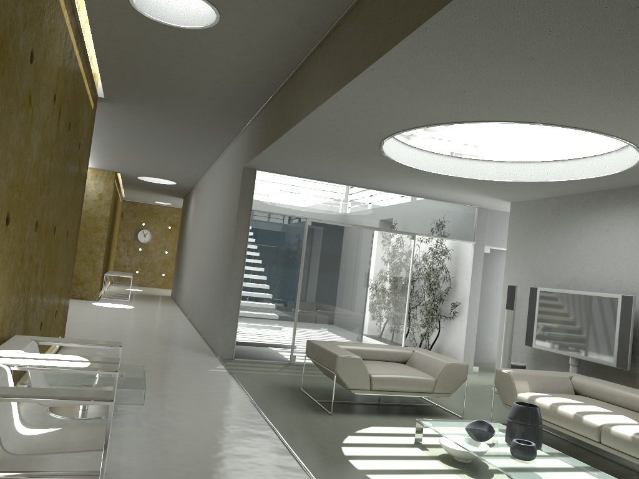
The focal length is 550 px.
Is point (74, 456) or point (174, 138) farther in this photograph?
point (174, 138)

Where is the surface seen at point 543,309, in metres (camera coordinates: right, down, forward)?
(2.84, 0.88, 7.00)

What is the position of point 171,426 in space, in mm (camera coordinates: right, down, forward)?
(-1172, 1478, 4377)

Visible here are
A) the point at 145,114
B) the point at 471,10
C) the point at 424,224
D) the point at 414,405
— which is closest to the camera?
the point at 471,10

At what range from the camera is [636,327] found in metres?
5.96

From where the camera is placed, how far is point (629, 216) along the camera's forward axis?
6213 mm

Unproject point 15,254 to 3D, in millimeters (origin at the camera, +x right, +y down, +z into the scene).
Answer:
(-2014, 97, 3671)

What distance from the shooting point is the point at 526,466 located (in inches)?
146

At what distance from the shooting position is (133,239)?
21665 millimetres

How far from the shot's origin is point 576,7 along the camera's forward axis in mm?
2583

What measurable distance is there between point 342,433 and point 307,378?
2.30 meters

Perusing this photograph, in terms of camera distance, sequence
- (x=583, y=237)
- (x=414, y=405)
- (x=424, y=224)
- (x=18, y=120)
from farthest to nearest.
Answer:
(x=424, y=224) → (x=583, y=237) → (x=414, y=405) → (x=18, y=120)

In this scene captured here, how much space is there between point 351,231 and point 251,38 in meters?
3.98

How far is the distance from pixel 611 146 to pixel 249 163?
4.33 m

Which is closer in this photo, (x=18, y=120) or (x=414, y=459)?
(x=18, y=120)

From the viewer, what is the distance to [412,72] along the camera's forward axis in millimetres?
3597

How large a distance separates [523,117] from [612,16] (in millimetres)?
1651

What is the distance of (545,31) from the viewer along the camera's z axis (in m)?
2.85

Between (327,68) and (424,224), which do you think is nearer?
(327,68)

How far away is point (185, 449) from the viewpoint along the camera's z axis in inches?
153

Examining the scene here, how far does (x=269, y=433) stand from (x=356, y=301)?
3.97 m

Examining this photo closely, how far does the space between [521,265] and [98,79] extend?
629cm

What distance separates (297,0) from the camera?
405 centimetres
